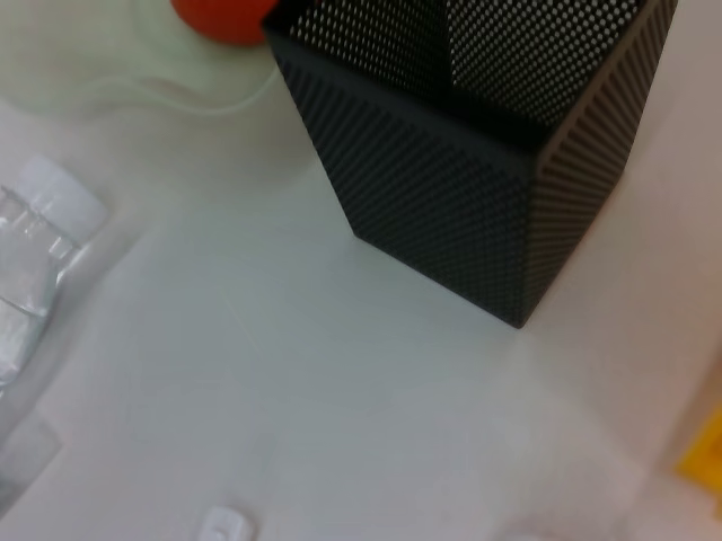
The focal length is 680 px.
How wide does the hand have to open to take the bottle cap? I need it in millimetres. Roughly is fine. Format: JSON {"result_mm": 21}
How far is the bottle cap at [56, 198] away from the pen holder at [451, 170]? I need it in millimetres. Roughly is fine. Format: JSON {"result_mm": 197}
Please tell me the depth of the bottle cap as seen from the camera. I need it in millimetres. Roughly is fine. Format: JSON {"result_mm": 291}
